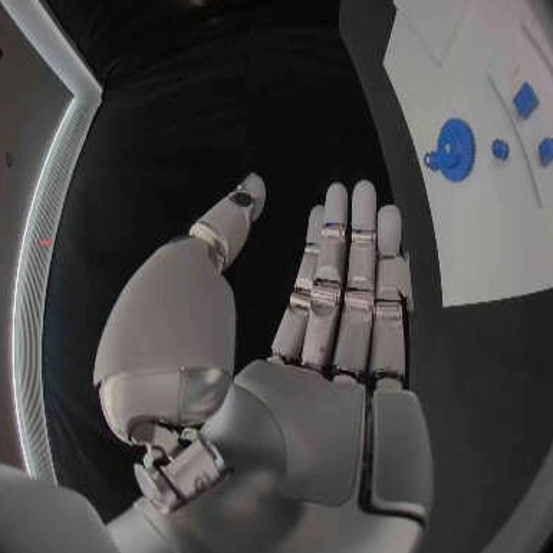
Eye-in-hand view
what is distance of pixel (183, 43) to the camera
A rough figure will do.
About 72 cm.
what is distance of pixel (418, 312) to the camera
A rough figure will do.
About 30 cm.
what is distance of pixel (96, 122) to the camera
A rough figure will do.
About 81 cm.
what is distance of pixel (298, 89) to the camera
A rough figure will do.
About 54 cm.
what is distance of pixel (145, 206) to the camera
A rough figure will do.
About 63 cm.
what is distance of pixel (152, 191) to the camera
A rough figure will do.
About 63 cm.
